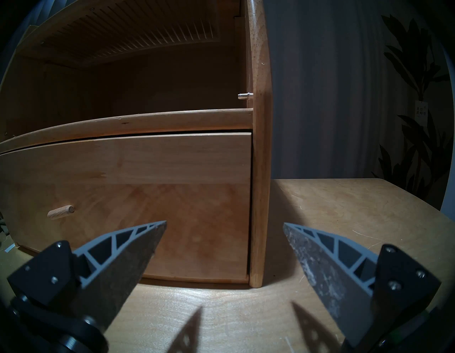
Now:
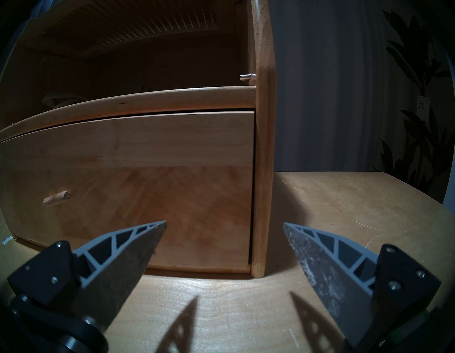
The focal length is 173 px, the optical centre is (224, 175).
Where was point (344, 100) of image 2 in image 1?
[342, 106]
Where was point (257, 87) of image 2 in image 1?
[254, 110]
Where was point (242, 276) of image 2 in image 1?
[241, 286]
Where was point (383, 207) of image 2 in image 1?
[380, 215]
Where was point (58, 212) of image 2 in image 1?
[63, 224]
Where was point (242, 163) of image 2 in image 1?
[240, 180]
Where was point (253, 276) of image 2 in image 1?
[251, 286]
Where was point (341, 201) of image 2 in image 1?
[339, 209]
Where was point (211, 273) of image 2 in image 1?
[211, 283]
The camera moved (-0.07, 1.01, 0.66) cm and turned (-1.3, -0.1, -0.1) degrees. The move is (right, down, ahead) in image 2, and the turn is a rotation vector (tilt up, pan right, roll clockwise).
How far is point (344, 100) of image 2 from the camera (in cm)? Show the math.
In image 1: (342, 106)
Lens distortion: too large to triangulate
Depth by eye: about 88.4 cm
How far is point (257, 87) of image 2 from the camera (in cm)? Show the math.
In image 1: (254, 110)
Lens distortion: small
Without the rotation = (254, 110) rotated by (1.3, 0.1, 0.1) degrees = (255, 106)
Parallax in y = 106 - 87 = 19 px
Pixels from centre = 106 - 175 = -69 px
Depth = (focal length * move down - pixels from centre * move ahead) / parallax = (173 * 1.01 - (-69) * 0.66) / 19 = (174.73 - (-45.54)) / 19 = 220.27 / 19 = 11.6 cm
